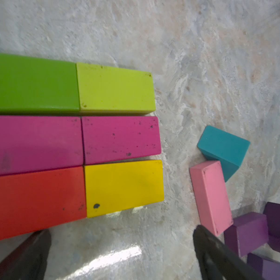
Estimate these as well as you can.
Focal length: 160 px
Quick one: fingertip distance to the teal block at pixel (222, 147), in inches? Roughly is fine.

5 in away.

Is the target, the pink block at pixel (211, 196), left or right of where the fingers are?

I'd say right.

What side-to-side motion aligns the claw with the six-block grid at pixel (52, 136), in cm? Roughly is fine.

4 cm left, roughly.

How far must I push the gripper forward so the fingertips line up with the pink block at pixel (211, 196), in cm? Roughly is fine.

About 4 cm.

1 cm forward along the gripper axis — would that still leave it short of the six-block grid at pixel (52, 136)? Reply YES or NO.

YES

